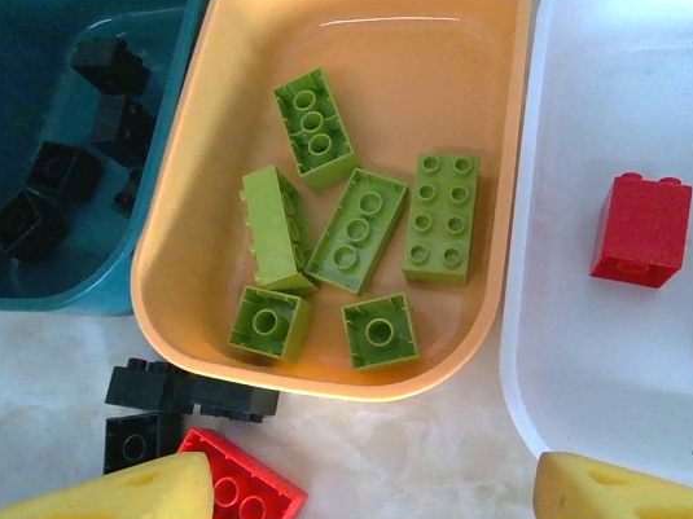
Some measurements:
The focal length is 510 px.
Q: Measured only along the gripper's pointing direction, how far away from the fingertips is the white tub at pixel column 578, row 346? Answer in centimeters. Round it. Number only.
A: 13
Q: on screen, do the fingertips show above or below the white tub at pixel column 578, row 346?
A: Below.
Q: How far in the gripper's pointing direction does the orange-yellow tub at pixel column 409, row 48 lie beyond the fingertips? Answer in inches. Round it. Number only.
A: 10
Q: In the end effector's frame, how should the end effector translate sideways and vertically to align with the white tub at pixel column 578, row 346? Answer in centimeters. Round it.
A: right 10; down 6
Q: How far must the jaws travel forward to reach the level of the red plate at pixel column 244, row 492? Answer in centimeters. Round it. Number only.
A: 10
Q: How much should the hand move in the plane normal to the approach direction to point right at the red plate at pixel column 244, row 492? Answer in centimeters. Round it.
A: left 6; down 12
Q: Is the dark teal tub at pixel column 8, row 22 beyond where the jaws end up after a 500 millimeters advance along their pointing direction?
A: No.
